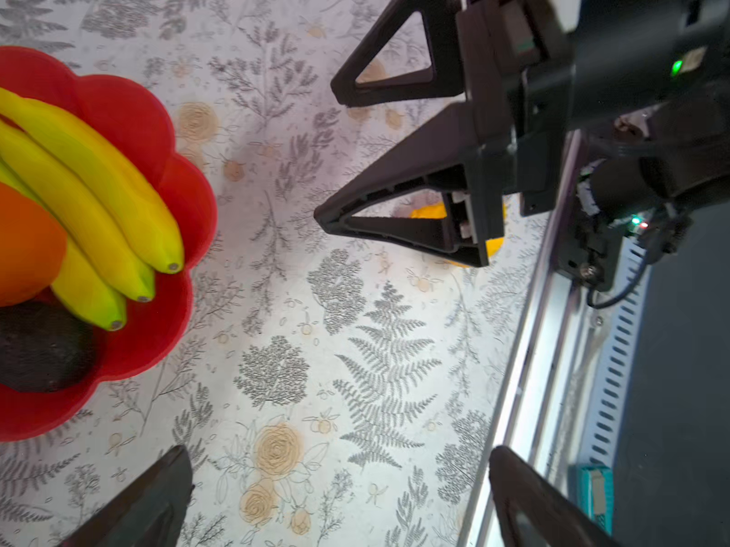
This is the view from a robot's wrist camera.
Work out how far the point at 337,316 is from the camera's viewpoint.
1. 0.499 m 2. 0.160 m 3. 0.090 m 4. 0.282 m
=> 4
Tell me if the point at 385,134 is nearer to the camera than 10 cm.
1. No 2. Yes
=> 1
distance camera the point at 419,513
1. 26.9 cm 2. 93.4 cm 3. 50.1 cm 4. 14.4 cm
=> 1
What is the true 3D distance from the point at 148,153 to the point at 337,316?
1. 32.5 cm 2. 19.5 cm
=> 2
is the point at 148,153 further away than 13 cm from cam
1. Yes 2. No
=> 1
